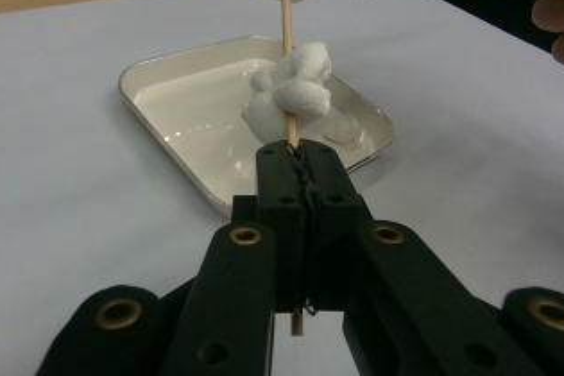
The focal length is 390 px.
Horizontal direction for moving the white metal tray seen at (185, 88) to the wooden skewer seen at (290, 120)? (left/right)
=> Right
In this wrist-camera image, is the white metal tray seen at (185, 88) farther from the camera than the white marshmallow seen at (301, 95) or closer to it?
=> Farther
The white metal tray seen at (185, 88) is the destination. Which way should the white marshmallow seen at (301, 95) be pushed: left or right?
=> Left
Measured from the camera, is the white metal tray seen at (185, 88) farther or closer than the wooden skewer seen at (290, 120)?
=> Farther
